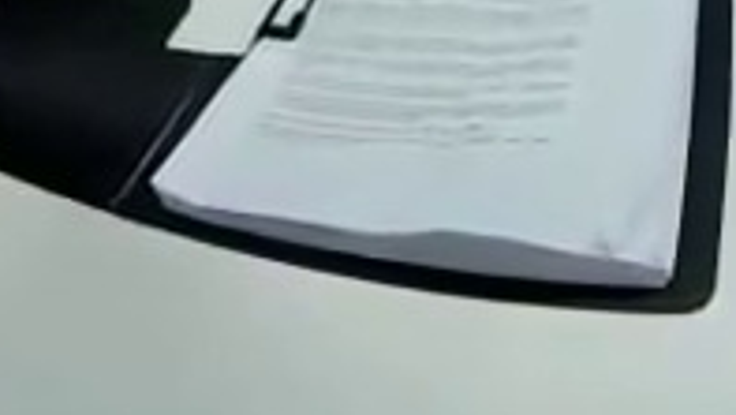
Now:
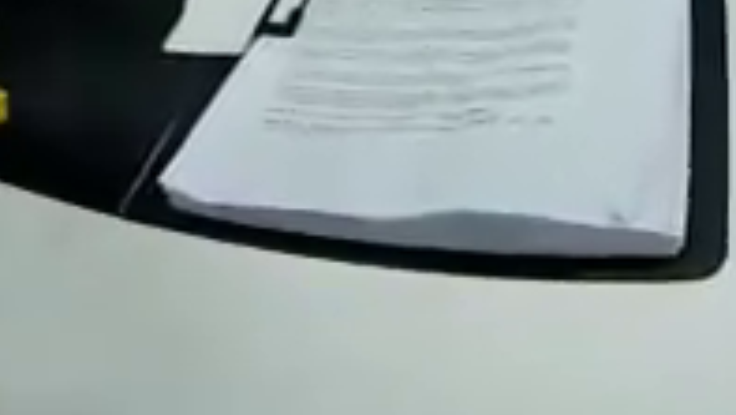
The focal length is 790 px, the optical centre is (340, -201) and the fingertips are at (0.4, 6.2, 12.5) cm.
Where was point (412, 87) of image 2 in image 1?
[412, 99]
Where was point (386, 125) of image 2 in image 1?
[384, 136]
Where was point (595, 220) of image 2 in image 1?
[582, 248]
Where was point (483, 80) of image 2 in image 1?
[484, 95]
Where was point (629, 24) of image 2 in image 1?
[635, 42]
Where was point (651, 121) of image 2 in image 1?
[650, 145]
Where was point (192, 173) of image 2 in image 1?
[186, 176]
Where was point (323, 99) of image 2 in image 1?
[322, 106]
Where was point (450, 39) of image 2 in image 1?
[452, 51]
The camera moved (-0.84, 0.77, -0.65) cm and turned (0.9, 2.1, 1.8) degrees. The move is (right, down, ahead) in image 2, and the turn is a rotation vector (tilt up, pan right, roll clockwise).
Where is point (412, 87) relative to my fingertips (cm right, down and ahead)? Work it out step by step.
Match in image 1: (412, 99)
Lens distortion: too large to triangulate
Depth ≈ 32.2 cm
Right of the camera ≈ 3.1 cm
Down from the camera ≈ 12.4 cm
From the fingertips = (right, down, depth) - fingertips = (3.1, 12.4, 32.2) - (0.4, 6.2, 12.5) = (2.7, 6.2, 19.7) cm
Between the fingers? no
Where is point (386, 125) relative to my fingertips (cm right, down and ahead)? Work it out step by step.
Match in image 1: (384, 136)
Lens distortion: too large to triangulate
Depth ≈ 30.7 cm
Right of the camera ≈ 1.9 cm
Down from the camera ≈ 13.5 cm
From the fingertips = (right, down, depth) - fingertips = (1.9, 13.5, 30.7) - (0.4, 6.2, 12.5) = (1.5, 7.3, 18.2) cm
Between the fingers? no
